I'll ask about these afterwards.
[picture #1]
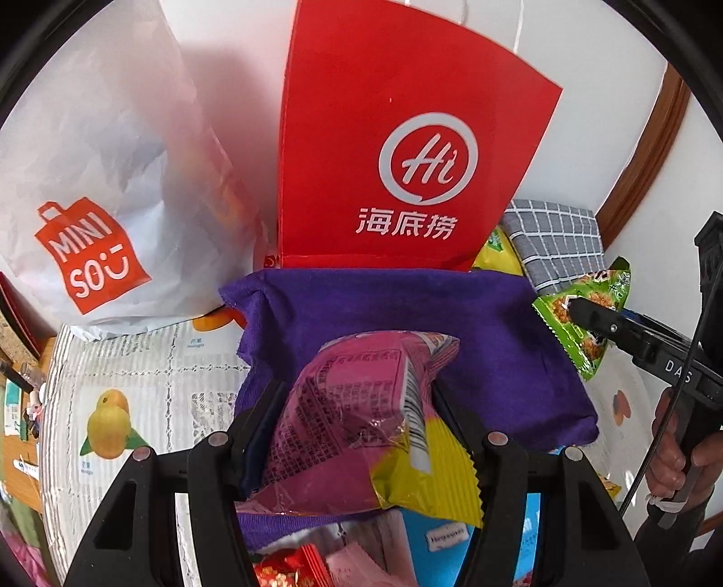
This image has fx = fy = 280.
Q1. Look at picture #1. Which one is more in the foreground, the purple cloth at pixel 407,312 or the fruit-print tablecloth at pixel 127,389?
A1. the fruit-print tablecloth

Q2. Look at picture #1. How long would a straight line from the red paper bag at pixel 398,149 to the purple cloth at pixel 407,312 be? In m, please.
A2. 0.164 metres

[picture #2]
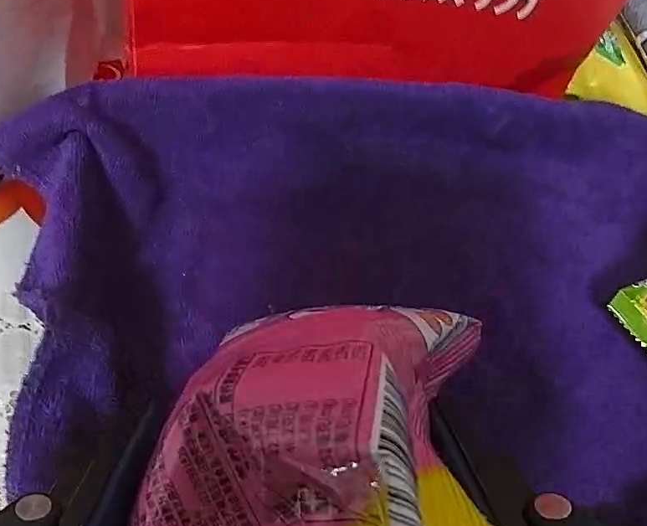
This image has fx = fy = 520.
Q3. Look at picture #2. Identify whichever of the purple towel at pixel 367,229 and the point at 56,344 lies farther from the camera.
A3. the purple towel at pixel 367,229

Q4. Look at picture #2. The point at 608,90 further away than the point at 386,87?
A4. yes

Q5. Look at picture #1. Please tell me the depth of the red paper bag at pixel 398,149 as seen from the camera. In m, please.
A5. 0.176 metres

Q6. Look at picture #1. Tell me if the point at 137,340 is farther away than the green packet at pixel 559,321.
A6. yes

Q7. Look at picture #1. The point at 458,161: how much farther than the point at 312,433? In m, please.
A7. 0.112 metres

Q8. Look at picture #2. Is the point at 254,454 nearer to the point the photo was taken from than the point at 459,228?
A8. yes

